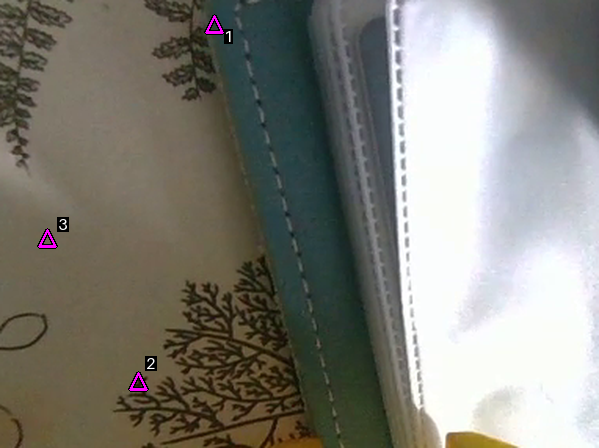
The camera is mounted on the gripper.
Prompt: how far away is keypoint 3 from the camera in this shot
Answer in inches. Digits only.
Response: 3.1

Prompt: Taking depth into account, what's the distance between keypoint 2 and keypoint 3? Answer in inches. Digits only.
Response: 0.9

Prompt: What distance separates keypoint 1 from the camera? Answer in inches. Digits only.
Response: 3.3

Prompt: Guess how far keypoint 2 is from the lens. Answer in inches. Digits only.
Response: 3.3

